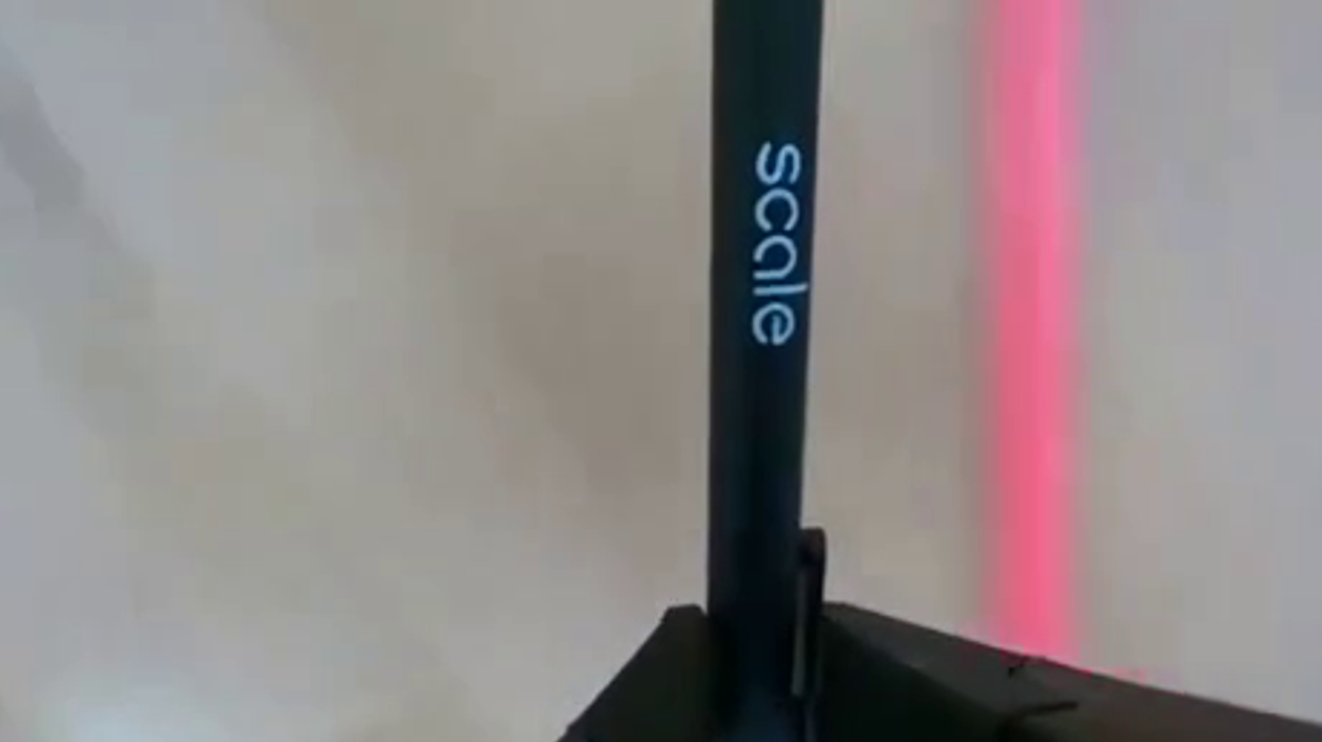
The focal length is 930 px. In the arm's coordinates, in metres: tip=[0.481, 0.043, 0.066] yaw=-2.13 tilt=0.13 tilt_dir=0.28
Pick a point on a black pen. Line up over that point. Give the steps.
Black pen: at (763, 323)
Where the gripper would land: (769, 643)
Error right in the image ≈ -0.002 m
Error up in the image ≈ 0.039 m
Image right, in the arm's axes = (cos(yaw), sin(yaw)) = (cos(-2.13), sin(-2.13)) = (-0.531, -0.848)
Image up, in the arm's axes = (-sin(yaw), cos(yaw)) = (0.848, -0.531)
Move = error right × image right + error up × image up = -0.002 × (-0.531, -0.848) + 0.039 × (0.848, -0.531) = (0.034, -0.019) m
Target = tip + move = (0.481, 0.043) + (0.034, -0.019) = (0.515, 0.024) m
Distance to move = √(0.034² + (-0.019)²) = 0.039 m
Already lined up (within 0.02 m)? 0.039 ≥ 0.02, so no
